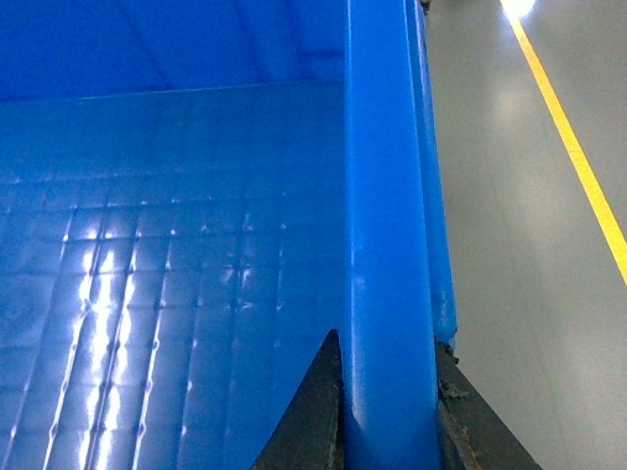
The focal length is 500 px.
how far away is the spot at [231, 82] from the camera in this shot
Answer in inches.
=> About 12.8in.
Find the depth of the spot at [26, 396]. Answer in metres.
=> About 0.263m.
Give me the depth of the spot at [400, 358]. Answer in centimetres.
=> About 7.9cm.
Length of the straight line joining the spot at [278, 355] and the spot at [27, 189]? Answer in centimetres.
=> About 20.2cm.
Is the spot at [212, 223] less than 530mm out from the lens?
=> Yes.
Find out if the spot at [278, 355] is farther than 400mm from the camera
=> No.
